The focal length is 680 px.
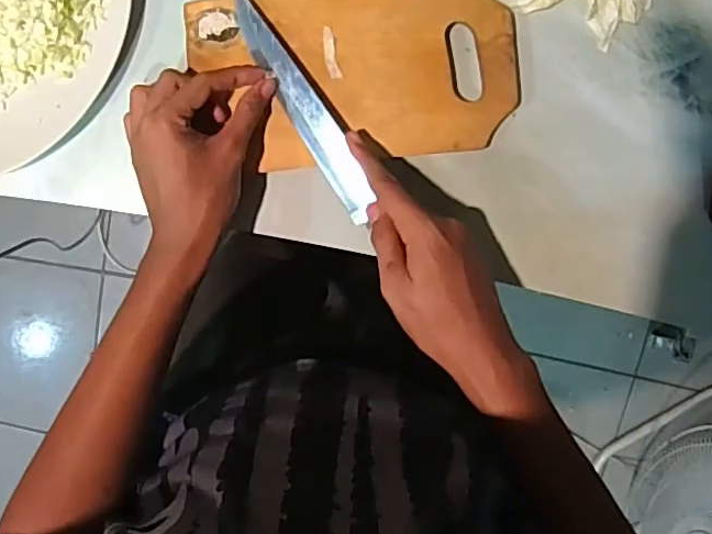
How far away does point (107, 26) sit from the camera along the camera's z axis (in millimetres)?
456

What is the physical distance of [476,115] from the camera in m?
0.478

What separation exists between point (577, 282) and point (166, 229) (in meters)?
0.306

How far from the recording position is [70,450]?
0.386 metres

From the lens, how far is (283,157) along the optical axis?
0.477m

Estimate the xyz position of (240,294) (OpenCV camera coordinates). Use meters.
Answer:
(-0.113, 0.026, 0.661)

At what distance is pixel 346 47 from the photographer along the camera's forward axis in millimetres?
465

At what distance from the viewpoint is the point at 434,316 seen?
414mm

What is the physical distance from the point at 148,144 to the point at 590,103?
1.063ft

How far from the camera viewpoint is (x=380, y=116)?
473mm

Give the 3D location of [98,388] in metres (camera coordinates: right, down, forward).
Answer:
(-0.162, 0.073, 0.400)

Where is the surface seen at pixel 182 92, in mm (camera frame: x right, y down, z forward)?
(-113, -119, 429)

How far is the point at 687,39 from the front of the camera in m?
0.481

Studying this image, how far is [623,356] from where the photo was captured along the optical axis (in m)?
1.444

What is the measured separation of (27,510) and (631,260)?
1.561 ft
